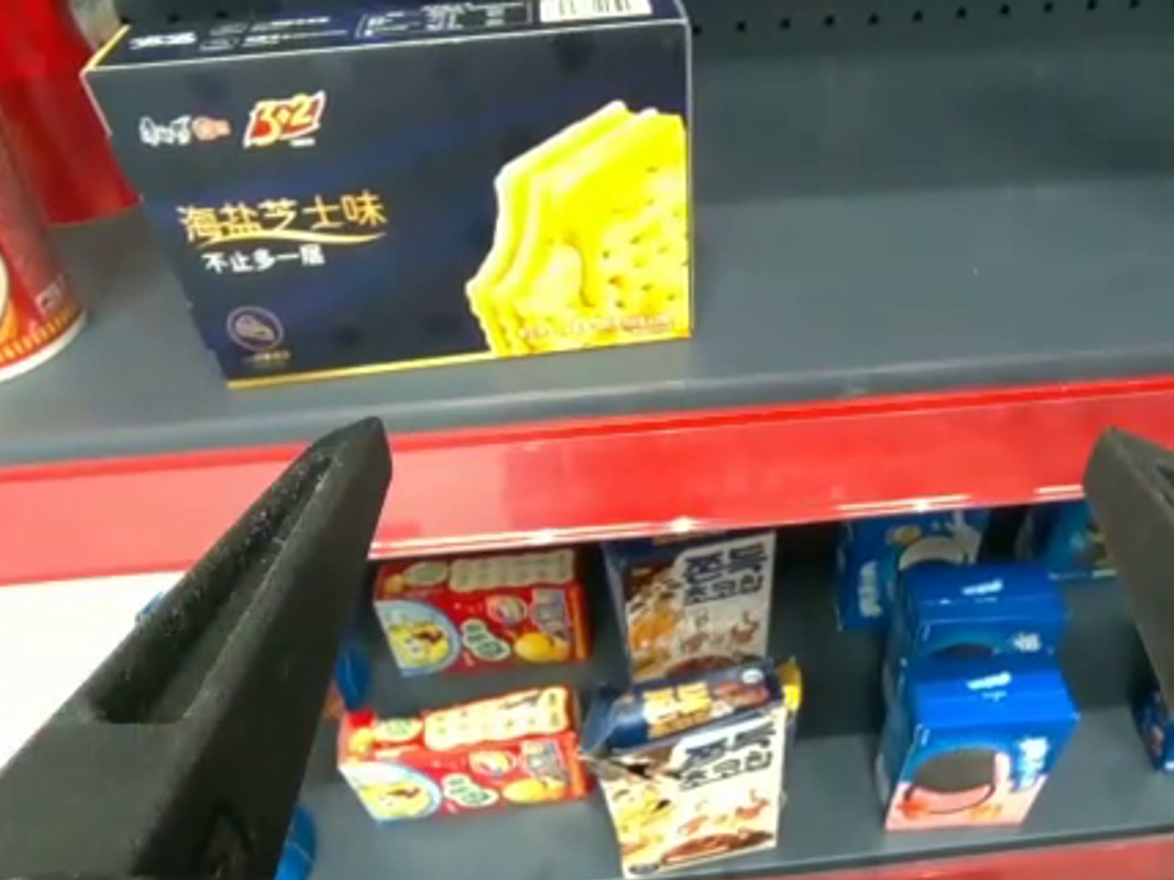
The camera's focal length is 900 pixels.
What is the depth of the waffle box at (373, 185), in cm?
25.9
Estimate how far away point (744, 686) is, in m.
0.504
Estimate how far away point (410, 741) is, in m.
0.560
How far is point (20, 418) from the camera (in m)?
0.294
